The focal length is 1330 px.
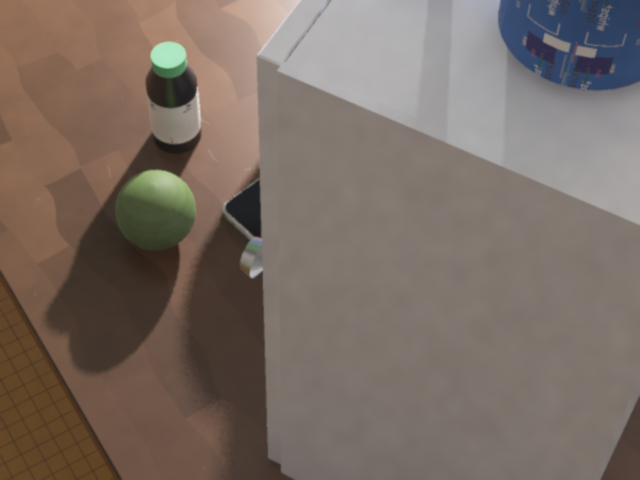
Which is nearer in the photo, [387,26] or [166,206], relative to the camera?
[387,26]

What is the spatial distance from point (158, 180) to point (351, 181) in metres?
0.45

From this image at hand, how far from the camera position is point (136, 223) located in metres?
1.12

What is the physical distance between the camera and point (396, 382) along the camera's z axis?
0.84 metres

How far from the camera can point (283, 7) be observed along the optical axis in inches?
52.64

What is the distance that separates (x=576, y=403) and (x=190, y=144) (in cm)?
57.0

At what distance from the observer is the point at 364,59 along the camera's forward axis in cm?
66.5

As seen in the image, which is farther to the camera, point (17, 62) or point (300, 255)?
point (17, 62)

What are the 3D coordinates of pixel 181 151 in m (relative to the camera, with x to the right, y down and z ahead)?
(-0.128, -0.082, 1.227)

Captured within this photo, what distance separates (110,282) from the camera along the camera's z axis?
1.15m

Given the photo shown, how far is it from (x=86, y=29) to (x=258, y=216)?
29.1 centimetres

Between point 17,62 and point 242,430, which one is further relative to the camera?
point 17,62

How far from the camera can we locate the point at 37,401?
76.73 inches

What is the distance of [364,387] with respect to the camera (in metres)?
0.87

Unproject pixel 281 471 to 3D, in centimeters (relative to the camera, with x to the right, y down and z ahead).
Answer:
(-3.0, 18.3, 104.8)

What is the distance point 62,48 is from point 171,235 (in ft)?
0.93

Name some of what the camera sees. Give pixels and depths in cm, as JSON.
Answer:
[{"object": "bottle", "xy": [173, 100], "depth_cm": 116.7}]

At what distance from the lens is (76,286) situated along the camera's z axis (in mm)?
1144
